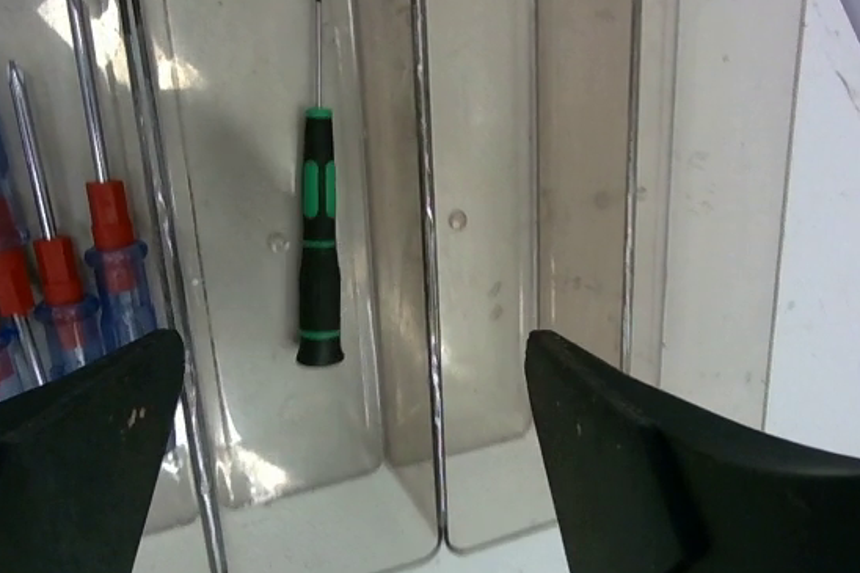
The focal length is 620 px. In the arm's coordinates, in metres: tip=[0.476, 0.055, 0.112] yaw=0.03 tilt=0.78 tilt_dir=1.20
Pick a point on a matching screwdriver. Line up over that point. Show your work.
Matching screwdriver: pixel (320, 349)
Where the gripper would land: (272, 275)
Gap right in the picture ~ 0.017 m
Gap up in the picture ~ -0.032 m
Picture right, in the arm's axes = (cos(yaw), sin(yaw)) = (cos(0.03), sin(0.03)) = (1.000, 0.030)
Picture up, in the arm's axes = (-sin(yaw), cos(yaw)) = (-0.030, 1.000)
Move = gap right * picture right + gap up * picture up = 0.017 * (1.000, 0.030) + (-0.032) * (-0.030, 1.000) = (0.018, -0.031) m
Goal = tip + move = (0.476, 0.055) + (0.018, -0.031) = (0.494, 0.024) m
Length of the move = sqrt(0.018**2 + (-0.031)**2) = 0.036 m
Already lined up (within 0.02 m)? 0.036 >= 0.02, so no
